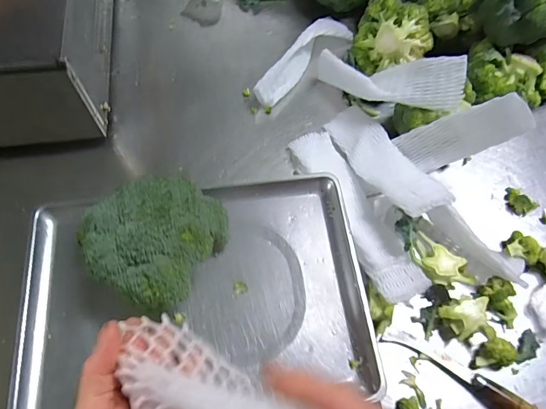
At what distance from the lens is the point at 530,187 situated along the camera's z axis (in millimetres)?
605

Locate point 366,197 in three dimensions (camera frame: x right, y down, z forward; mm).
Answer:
(134, -9, 576)

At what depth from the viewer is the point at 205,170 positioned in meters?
0.602

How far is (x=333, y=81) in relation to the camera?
25.27 inches

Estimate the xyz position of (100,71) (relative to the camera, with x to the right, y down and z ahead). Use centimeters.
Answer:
(-26.4, -20.3, 61.8)

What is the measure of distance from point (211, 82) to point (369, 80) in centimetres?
25.5

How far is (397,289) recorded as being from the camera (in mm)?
485

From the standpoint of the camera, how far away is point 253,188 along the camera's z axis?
1.530 feet

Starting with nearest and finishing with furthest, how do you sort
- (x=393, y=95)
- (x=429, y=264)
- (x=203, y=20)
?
(x=429, y=264)
(x=393, y=95)
(x=203, y=20)

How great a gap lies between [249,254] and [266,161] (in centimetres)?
21.2

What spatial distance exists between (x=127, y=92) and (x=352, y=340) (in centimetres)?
51.9

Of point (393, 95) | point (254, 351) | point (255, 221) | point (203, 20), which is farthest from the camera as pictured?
point (203, 20)

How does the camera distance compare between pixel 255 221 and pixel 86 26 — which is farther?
pixel 86 26

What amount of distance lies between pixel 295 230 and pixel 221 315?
122 mm

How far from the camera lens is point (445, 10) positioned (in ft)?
2.040

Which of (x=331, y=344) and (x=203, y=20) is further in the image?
(x=203, y=20)

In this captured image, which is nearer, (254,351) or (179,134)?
(254,351)

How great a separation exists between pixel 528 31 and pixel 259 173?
0.418 metres

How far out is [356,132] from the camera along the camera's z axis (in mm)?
606

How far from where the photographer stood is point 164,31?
2.333 feet

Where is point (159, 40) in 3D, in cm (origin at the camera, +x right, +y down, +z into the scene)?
(-19.8, -28.4, 70.1)

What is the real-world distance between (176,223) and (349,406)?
20.1 centimetres

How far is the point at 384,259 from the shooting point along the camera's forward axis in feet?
1.617
